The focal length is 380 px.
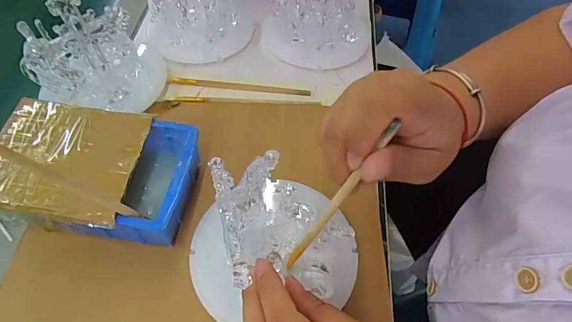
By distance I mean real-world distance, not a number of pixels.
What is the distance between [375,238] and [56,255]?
0.852 ft

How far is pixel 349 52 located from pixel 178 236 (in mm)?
285

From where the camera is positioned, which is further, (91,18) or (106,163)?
(91,18)

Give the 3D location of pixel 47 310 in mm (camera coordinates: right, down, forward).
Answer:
(-177, 111, 281)

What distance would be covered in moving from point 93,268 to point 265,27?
33.3 cm

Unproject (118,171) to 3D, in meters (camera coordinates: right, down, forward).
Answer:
(-0.126, 0.008, 0.285)

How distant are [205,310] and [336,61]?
0.303m

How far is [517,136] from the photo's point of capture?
254mm

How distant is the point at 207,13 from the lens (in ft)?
1.418

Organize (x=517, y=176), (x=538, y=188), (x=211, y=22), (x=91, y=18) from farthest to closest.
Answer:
(x=211, y=22) > (x=91, y=18) > (x=517, y=176) > (x=538, y=188)

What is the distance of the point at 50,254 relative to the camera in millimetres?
303

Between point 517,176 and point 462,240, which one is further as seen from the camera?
point 462,240

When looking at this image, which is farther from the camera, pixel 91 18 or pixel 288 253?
pixel 91 18

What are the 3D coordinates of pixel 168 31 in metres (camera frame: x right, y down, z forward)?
(-0.136, -0.150, 0.438)

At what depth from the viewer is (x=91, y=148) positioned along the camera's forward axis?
0.293m

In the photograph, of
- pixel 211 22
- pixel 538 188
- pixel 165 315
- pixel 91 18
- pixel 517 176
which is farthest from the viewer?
pixel 211 22

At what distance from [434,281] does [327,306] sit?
113 mm

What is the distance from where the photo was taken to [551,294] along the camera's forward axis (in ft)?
0.627

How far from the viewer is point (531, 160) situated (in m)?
0.227

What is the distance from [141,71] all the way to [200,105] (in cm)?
7.7

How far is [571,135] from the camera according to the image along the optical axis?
0.213 meters

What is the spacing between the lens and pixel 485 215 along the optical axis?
0.259m

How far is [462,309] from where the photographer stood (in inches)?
9.82
